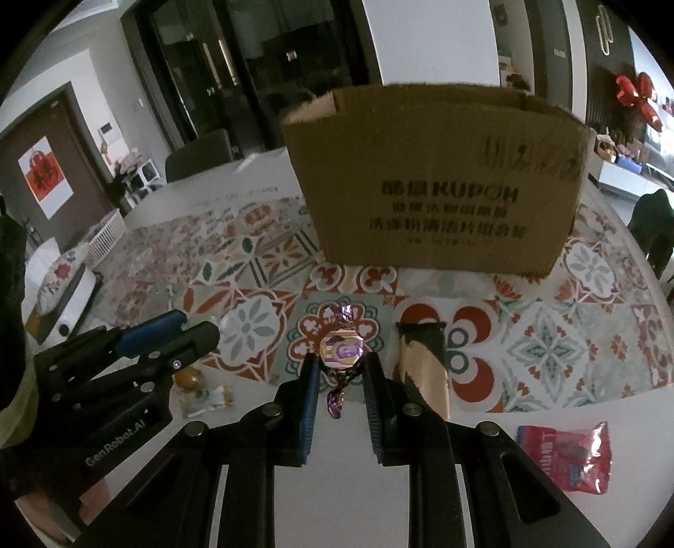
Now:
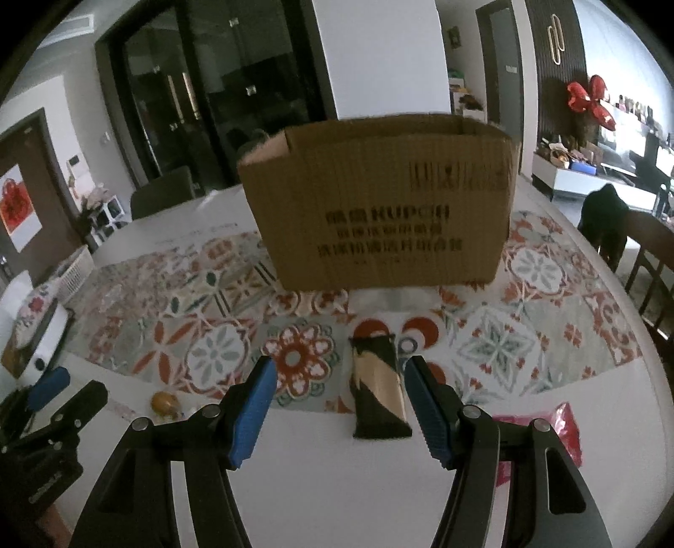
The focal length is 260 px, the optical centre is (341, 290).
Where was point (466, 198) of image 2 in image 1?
[536, 183]
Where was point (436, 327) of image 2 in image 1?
[489, 320]
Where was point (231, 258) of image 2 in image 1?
[270, 224]
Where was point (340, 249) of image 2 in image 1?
[394, 224]
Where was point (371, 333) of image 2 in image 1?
[421, 319]
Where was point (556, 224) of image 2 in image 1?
[609, 222]
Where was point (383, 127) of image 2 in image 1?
[441, 95]
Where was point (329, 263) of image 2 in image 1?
[379, 238]
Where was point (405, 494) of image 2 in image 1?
hidden
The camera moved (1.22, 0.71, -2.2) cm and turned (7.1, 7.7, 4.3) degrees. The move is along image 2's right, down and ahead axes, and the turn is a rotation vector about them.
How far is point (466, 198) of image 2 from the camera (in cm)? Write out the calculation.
Match in image 1: (536, 183)
Lens distortion: too large to triangulate
Depth ~ 17.7 cm
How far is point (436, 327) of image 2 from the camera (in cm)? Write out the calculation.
Match in image 1: (489, 320)
Lens distortion: too large to triangulate
Depth ~ 21.8 cm
